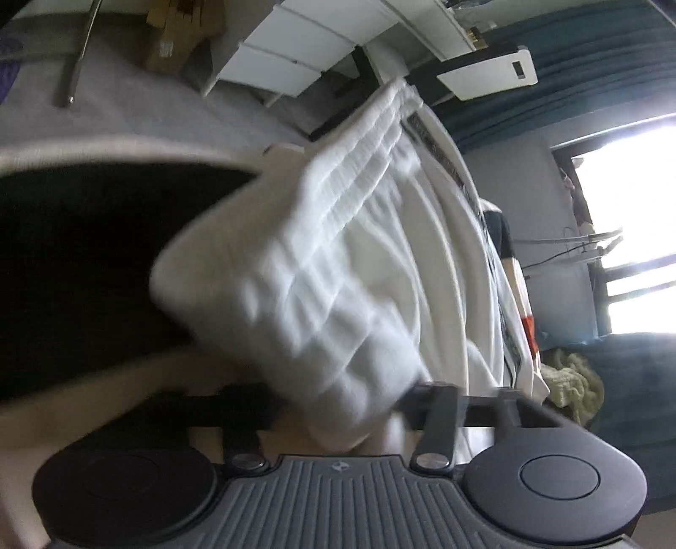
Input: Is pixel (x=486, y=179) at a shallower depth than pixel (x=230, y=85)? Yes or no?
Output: no
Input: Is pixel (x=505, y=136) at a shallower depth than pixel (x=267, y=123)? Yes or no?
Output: no
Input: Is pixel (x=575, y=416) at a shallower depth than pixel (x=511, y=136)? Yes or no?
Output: yes
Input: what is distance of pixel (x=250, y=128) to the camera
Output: The depth is 94.8 centimetres.
